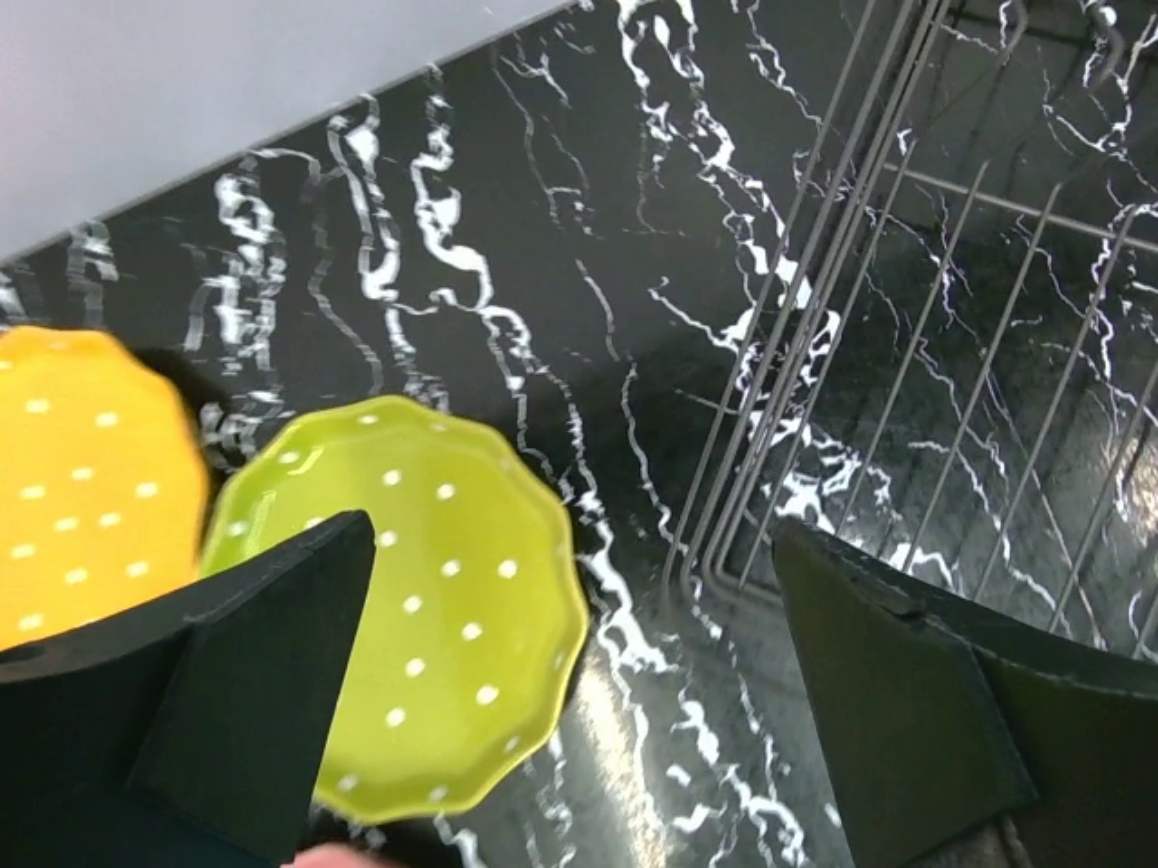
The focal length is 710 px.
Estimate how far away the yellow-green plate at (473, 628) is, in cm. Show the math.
Physical span: about 19.1 cm
Edge pixels: (317, 412), (503, 774)
Span in the image = sqrt((503 - 317)^2 + (774 - 412)^2) = 407 px
Depth = focal length * physical span / span in the image = 710 * 19.1 / 407 = 33.3 cm
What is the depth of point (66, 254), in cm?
40.0
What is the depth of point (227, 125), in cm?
36.6
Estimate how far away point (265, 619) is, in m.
0.099
